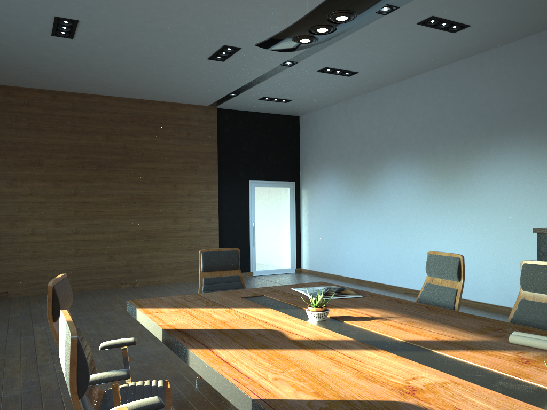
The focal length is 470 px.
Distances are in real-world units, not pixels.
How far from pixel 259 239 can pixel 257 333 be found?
325 inches

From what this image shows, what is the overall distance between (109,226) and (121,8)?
15.8ft

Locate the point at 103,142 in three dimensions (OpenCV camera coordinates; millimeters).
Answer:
(-3250, -1617, 9040)

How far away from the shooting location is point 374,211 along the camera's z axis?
8.96 meters

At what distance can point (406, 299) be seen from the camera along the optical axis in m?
7.74

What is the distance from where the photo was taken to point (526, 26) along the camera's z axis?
5.85 m

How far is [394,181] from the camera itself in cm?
846

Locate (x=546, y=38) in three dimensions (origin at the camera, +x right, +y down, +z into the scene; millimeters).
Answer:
(3450, -2382, 5987)

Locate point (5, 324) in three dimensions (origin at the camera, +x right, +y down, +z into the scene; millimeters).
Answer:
(-3565, 1298, 6297)

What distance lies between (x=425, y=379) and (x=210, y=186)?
8604mm

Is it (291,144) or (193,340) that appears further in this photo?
(291,144)

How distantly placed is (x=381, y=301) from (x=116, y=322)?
418 cm

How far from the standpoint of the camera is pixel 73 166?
8798 mm

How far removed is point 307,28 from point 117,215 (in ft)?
23.8

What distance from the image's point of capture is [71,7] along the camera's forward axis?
5.16 m

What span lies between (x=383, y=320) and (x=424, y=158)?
5580 mm

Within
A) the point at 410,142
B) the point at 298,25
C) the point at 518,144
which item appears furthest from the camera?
the point at 410,142

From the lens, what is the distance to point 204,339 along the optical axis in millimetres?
2451

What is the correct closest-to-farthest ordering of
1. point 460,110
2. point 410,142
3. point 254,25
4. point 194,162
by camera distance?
1. point 254,25
2. point 460,110
3. point 410,142
4. point 194,162

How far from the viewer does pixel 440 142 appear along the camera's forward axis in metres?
7.51

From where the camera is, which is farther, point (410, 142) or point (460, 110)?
point (410, 142)

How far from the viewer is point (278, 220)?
36.2 feet
